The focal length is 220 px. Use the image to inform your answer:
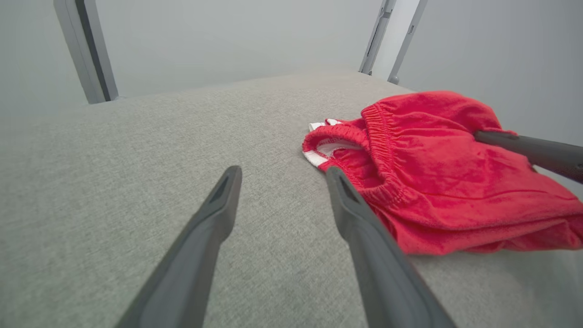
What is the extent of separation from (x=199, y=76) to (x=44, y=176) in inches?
21.04

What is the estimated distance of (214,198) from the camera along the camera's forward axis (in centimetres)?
8.5

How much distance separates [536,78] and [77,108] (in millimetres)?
1193

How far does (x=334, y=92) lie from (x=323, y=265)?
291 mm

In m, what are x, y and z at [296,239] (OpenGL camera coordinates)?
(0.004, -0.052, -0.144)

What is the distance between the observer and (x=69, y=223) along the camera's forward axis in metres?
0.127

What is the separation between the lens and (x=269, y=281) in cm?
12.2

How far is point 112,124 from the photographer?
0.215 m

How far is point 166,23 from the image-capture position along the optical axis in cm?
50.4

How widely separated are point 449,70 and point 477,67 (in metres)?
0.104

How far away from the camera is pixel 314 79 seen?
41.1 cm

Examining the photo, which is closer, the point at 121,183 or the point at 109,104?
the point at 121,183

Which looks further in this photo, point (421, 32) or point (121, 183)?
point (421, 32)

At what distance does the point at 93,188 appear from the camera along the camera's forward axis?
15.0 centimetres

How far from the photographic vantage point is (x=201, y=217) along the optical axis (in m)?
0.074

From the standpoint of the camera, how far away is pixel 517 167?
0.151m

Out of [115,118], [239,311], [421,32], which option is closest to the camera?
[239,311]

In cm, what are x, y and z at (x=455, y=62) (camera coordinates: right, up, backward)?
(67.7, 39.5, -89.9)

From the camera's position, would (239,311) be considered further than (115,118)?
No

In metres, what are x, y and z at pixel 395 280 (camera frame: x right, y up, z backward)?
(0.027, -0.032, -0.058)

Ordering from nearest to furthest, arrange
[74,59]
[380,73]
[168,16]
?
1. [74,59]
2. [168,16]
3. [380,73]

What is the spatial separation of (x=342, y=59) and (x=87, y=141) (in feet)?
3.338

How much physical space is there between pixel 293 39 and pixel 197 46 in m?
0.338
